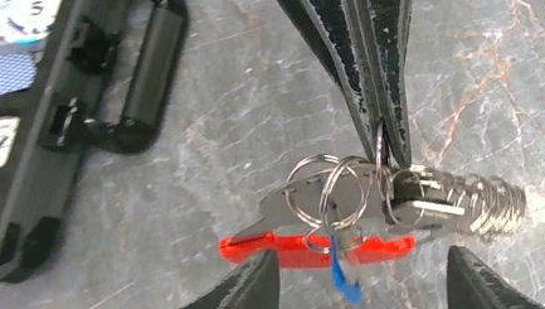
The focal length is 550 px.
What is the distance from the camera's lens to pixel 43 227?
386 millimetres

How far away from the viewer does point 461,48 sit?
36.5 cm

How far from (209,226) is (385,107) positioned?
9.83 inches

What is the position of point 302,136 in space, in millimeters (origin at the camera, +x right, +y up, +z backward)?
(22, 12, -382)

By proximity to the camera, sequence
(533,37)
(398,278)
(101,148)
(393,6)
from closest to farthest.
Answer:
(393,6) → (398,278) → (533,37) → (101,148)

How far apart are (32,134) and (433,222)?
295 mm

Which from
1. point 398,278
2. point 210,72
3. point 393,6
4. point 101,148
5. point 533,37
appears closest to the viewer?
point 393,6

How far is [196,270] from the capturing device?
0.37 m

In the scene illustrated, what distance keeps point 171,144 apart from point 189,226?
0.06m

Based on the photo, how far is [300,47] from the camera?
406mm

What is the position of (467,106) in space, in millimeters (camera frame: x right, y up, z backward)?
(130, 32, -350)

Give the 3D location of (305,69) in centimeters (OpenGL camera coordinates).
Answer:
(2.5, 6.0, -39.8)

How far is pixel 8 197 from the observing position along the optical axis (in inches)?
14.40

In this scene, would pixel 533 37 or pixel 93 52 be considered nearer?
pixel 533 37

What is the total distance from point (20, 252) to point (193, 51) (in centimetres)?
18.3

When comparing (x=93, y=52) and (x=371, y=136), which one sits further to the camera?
(x=93, y=52)

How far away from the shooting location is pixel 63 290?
0.40 meters

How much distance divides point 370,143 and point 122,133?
0.27 metres

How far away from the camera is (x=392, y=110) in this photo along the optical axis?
5.99 inches

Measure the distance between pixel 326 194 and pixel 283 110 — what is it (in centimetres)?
24.2

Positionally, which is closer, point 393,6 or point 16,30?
point 393,6

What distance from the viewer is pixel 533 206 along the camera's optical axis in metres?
0.31

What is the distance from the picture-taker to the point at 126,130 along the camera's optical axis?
399mm
